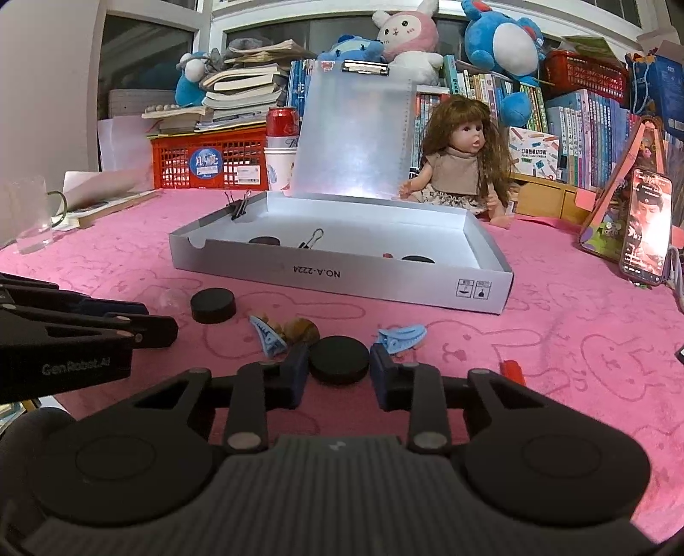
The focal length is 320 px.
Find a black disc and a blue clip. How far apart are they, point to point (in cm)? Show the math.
Black disc: at (338, 359), depth ≈ 16.7 cm
Blue clip: at (274, 344), depth ≈ 17.5 cm
Offset in the image plane ≈ 3.7 cm
Depth offset = 17.5 - 16.7 = 0.8 cm
Straight-line distance = √(offset in the image plane² + depth offset²) = √(3.7² + 0.8²) = 3.8 cm
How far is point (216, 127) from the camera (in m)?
0.635
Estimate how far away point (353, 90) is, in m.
0.580
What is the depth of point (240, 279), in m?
0.265
